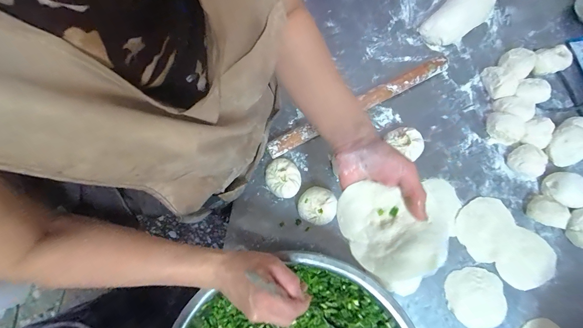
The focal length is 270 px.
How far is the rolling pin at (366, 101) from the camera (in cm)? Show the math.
Edges: (268, 152), (447, 59)
Physical span ≈ 40.9 cm
Span in the image = sqrt((447 - 268)^2 + (152 - 59)^2) = 202 px
Depth = focal length * physical span / span in the image = 270 * 40.9 / 202 = 54.7 cm
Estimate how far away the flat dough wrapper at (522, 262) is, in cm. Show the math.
Edges: (500, 248), (554, 276)
Physical span ≈ 11.5 cm
Span in the image = sqrt((554 - 500)^2 + (276 - 248)^2) = 61 px
Depth = focal length * physical span / span in the image = 270 * 11.5 / 61 = 50.9 cm
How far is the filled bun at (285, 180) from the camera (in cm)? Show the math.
Edges: (283, 157), (283, 198)
Physical span ≈ 7.9 cm
Span in the image = 198 - 157 = 41 px
Depth = focal length * physical span / span in the image = 270 * 7.9 / 41 = 52.0 cm
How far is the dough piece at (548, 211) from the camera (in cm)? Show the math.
Edges: (528, 202), (568, 220)
Physical span ≈ 8.3 cm
Span in the image = sqrt((568 - 528)^2 + (220 - 202)^2) = 44 px
Depth = focal length * physical span / span in the image = 270 * 8.3 / 44 = 50.9 cm
